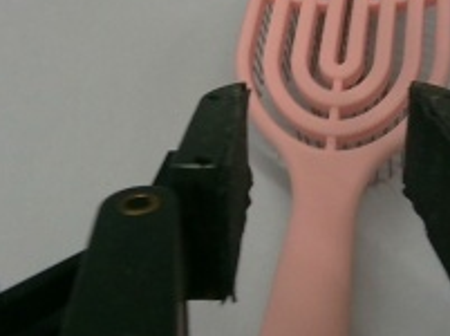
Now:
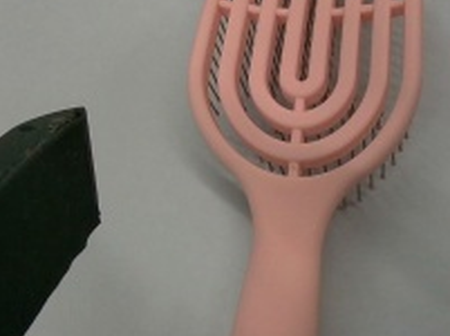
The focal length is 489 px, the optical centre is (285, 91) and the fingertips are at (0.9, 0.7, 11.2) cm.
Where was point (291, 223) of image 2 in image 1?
[327, 193]
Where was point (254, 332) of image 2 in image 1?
[289, 292]
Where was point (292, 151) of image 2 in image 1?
[329, 127]
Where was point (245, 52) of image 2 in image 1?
[287, 39]
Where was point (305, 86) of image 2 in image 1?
[343, 68]
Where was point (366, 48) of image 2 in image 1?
[399, 36]
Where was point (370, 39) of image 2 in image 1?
[404, 28]
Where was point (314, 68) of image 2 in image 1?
[351, 53]
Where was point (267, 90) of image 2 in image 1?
[307, 73]
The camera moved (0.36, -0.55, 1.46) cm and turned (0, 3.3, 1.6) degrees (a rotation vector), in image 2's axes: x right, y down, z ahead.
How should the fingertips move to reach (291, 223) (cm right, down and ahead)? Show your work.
In image 1: (327, 193)
Lens distortion: small
Corrected for the turn = (327, 193) rotated by (0, -3.3, -1.6) degrees = (302, 192)
Shift in y = 192 - 223 = -31 px
Pixels from centre = 192 - 91 = 101 px
Depth = (focal length * move down - pixels from centre * move ahead) / shift = (489 * (-0.55) - 101 * 1.46) / (-31) = (-268.95 - 147.46) / (-31) = -416.41 / (-31) = 13.4 cm
Right of the camera = (x - centre x) * depth / focal length = (291 - 285) * 13.4 / 489 = 0.2 cm
Down from the camera = (y - centre y) * depth / focal length = (223 - 91) * 13.4 / 489 = 3.6 cm
From the fingertips = (right, down, depth) - fingertips = (0.2, 3.6, 13.4) - (0.9, 0.7, 11.2) = (-0.7, 2.9, 2.2) cm
Between the fingers? no
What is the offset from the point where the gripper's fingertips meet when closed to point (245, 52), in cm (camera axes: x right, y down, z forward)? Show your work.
In image 1: (287, 39)
Lens distortion: small, but the point shifts too little to triangulate reliably
Depth by eye: about 16.2 cm
Right of the camera = (x - centre x) * depth / focal length = (245 - 285) * 16.2 / 489 = -1.3 cm
Down from the camera = (y - centre y) * depth / focal length = (52 - 91) * 16.2 / 489 = -1.3 cm
From the fingertips = (right, down, depth) - fingertips = (-1.3, -1.3, 16.2) - (0.9, 0.7, 11.2) = (-2.2, -2.0, 5.0) cm
Between the fingers? no
